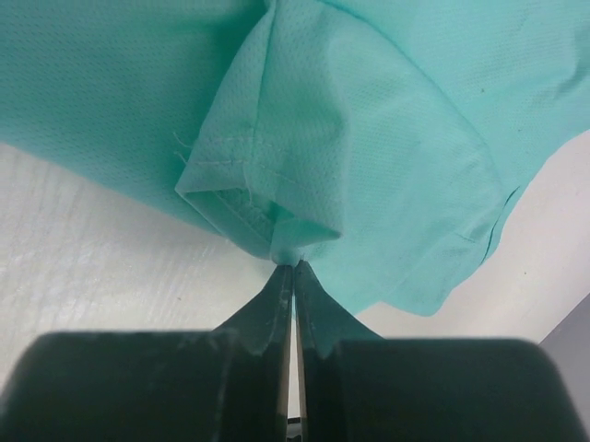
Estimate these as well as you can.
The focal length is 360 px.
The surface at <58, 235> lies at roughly 13 centimetres from the camera.
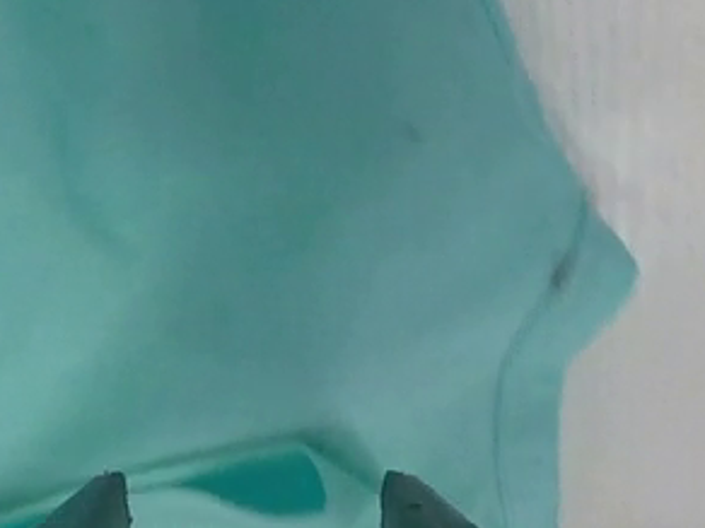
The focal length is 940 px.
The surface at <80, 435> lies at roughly 23 centimetres from the camera.
